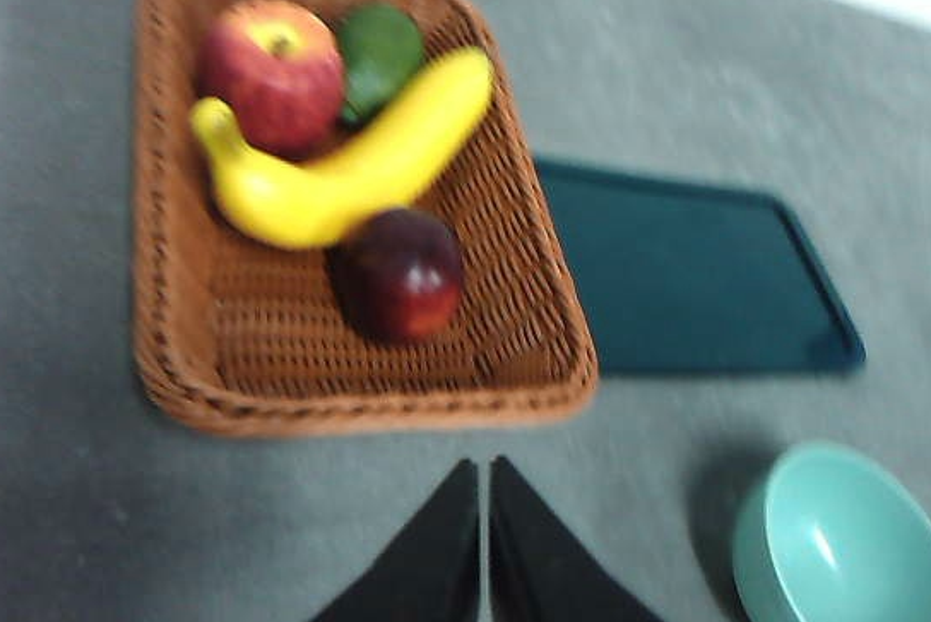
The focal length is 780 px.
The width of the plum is 63 millimeters.
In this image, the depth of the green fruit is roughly 416 millimeters.
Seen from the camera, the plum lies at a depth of 340 millimeters.
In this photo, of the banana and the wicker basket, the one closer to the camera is the wicker basket.
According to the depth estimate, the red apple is 357 millimeters from the camera.
